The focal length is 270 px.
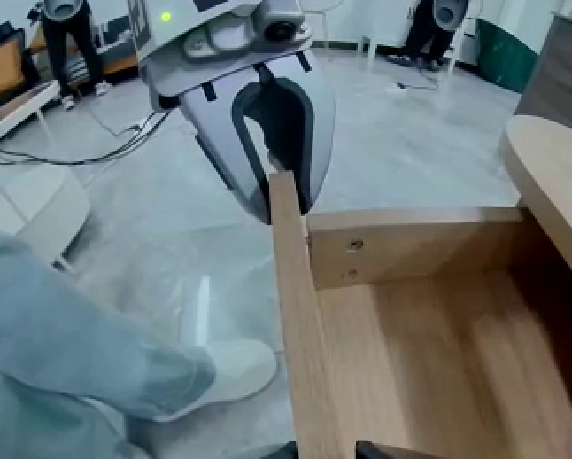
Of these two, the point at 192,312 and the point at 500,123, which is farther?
the point at 500,123

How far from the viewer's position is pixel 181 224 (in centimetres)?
81.8

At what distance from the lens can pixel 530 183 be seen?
0.437 feet

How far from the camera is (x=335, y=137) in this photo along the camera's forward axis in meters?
1.208

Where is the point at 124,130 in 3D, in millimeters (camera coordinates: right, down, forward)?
(-875, -575, 1439)

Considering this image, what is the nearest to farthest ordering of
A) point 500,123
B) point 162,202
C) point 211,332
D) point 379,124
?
1. point 211,332
2. point 162,202
3. point 379,124
4. point 500,123

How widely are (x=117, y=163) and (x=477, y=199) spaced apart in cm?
149.7

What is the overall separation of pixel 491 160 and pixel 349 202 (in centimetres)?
87.5

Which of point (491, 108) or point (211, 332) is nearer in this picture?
point (211, 332)

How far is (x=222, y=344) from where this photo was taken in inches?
20.13

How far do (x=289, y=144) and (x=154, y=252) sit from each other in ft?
2.151

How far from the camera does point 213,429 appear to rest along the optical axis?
0.406 m

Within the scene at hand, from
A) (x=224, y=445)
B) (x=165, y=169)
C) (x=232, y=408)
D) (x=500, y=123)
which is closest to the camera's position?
(x=224, y=445)

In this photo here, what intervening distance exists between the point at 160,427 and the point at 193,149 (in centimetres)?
104.7

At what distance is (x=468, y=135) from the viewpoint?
1.324 m

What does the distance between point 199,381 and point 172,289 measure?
0.283 metres

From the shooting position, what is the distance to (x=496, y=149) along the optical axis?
123.1 cm

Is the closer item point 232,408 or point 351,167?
point 232,408

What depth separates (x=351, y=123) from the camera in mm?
1329

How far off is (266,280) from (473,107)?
2.122 m

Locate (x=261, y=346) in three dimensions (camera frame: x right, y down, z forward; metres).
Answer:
(-0.055, 0.229, 0.500)

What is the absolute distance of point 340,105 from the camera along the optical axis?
1520mm

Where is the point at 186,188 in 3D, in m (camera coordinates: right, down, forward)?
(-0.342, -0.149, 0.955)
